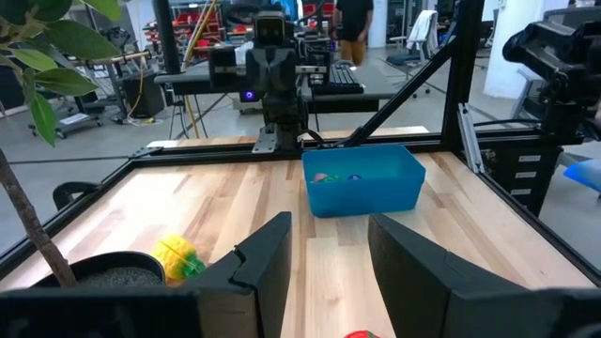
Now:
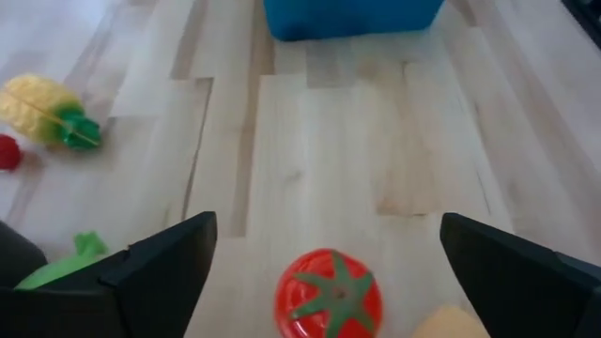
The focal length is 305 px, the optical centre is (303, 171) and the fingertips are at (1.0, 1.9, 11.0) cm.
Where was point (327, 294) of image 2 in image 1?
out of view
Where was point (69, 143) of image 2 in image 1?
[189, 276]
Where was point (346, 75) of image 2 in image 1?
[363, 237]
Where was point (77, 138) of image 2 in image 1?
[194, 273]
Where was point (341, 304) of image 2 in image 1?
out of view
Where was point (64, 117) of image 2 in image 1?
[189, 260]
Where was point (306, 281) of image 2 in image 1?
out of view
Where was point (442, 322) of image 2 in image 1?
out of view
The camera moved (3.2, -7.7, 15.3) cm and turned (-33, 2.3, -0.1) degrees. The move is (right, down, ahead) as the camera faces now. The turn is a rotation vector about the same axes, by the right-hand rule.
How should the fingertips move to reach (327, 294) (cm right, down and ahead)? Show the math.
In image 1: out of view, so can't triangulate
Estimated depth ~ 15.1 cm
Right of the camera = (x - centre x) * depth / focal length = (327 - 303) * 15.1 / 305 = 1.2 cm
Down from the camera = (y - centre y) * depth / focal length = (294 - 171) * 15.1 / 305 = 6.1 cm
Offset = (right, down, depth) - fingertips = (1.2, 6.1, 15.1) - (1.0, 1.9, 11.0) = (0.2, 4.2, 4.1) cm
Between the fingers? no
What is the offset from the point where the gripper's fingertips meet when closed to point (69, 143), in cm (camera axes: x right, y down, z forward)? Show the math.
In image 1: (189, 276)
Lens distortion: small
Without the rotation = (189, 276) rotated by (33, -2.3, 0.1) degrees = (178, 95)
Disparity in x = 178 - 69 = 109 px
Pixels from centre = 178 - 303 = -125 px
Depth = (focal length * move right - pixels from centre * move ahead) / disparity = (305 * 3.2 - (-125) * 15.3) / 109 = (976 - (-1912.5)) / 109 = 2888.5 / 109 = 26.5 cm
Right of the camera ~ -20.6 cm
Down from the camera ~ -2.5 cm
Offset = (right, down, depth) - fingertips = (-20.6, -2.5, 26.5) - (1.0, 1.9, 11.0) = (-21.6, -4.4, 15.5) cm
Between the fingers? no
